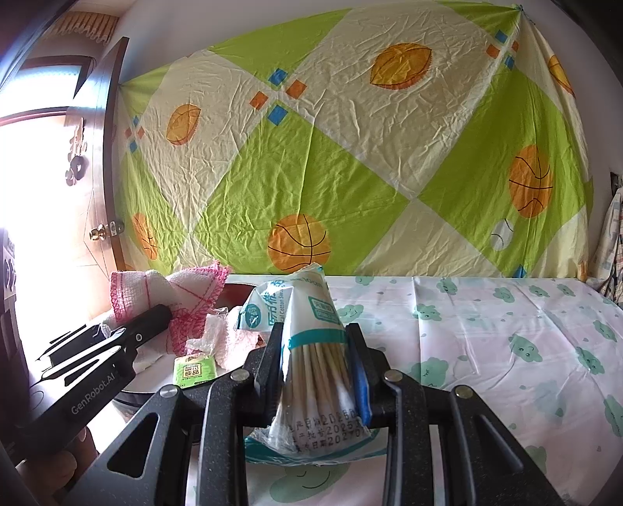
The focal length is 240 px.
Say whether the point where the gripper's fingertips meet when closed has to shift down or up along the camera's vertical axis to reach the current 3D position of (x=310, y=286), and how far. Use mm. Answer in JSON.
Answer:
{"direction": "up", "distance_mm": 27}

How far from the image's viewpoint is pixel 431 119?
14.10 inches

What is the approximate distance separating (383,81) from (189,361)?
0.564m

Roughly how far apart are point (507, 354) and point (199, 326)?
0.333 metres

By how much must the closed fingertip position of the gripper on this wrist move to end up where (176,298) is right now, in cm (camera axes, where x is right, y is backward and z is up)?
(-10.7, -3.3, 1.3)

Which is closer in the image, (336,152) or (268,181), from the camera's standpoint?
(336,152)

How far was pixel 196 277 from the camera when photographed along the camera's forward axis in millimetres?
183

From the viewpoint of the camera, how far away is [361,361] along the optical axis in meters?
0.085

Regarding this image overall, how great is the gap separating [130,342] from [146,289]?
0.050 m

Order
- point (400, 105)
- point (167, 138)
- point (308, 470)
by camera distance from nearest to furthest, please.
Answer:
point (308, 470) → point (400, 105) → point (167, 138)

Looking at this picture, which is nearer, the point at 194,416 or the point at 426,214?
the point at 194,416

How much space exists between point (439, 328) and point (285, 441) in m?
0.292

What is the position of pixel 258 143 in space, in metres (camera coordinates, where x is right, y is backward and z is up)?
(-0.122, -0.466, 0.273)

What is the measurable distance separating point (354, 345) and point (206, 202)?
1.899ft

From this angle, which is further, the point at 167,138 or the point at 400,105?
the point at 167,138

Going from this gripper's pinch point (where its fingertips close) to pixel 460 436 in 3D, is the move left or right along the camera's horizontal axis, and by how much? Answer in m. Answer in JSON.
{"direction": "right", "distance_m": 0.041}

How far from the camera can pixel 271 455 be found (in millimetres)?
73

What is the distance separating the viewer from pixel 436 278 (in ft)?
1.503

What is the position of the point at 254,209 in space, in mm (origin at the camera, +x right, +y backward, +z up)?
(-137, -522, 132)

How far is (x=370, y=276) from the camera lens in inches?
20.16

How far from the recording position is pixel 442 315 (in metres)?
0.326

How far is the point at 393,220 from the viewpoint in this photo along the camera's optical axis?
1.509ft

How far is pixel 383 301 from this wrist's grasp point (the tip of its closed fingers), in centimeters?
30.6

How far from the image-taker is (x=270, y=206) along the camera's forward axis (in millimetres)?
508

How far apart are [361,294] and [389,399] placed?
15.14 inches

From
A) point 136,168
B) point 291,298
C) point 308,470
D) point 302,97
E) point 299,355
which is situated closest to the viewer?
point 299,355

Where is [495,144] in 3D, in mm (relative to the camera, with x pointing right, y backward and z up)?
(372, -338, 253)
